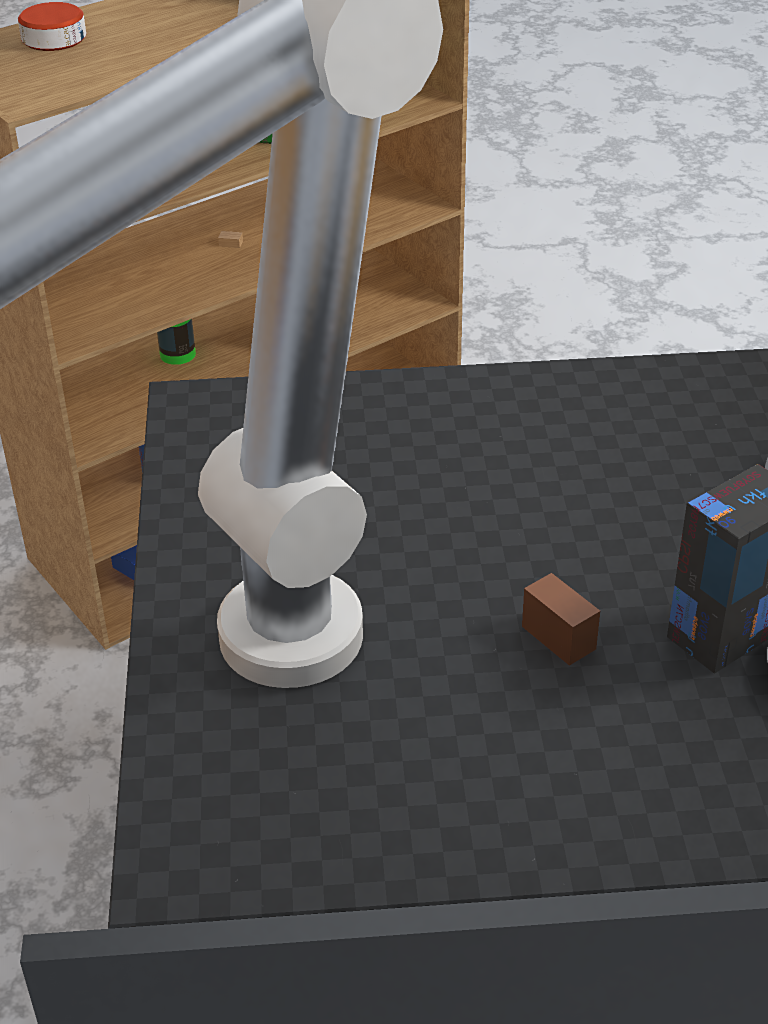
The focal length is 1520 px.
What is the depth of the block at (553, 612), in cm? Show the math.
Real span ≈ 9.1 cm
Opposite edges: (524, 588), (596, 647)
Span in the image = √((596 − 524)² + (647 − 588)²) = 93 px
Depth = focal length × real span ÷ span in the image = 1520 × 9.1 ÷ 93 = 148.7 cm
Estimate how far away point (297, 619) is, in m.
1.43
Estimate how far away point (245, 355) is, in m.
2.37
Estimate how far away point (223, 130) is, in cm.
107.2
